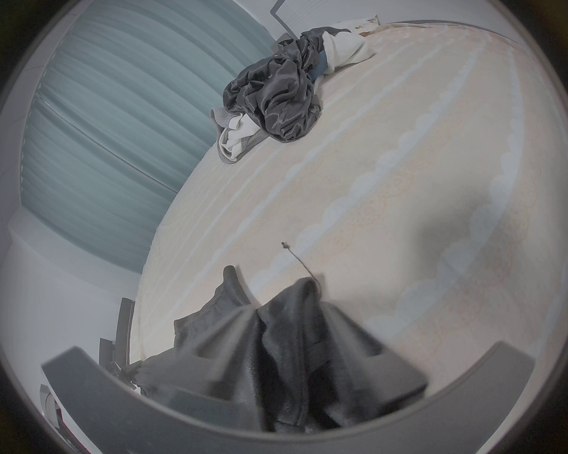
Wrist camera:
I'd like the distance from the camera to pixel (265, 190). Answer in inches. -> 7.3in.
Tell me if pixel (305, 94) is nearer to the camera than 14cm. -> no
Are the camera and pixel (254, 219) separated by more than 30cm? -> no
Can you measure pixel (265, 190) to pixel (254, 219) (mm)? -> Approximately 40mm.
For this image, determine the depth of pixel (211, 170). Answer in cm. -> The camera is 48.6cm from pixel (211, 170).
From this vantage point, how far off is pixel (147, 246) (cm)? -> Somewhere near 159.7cm.
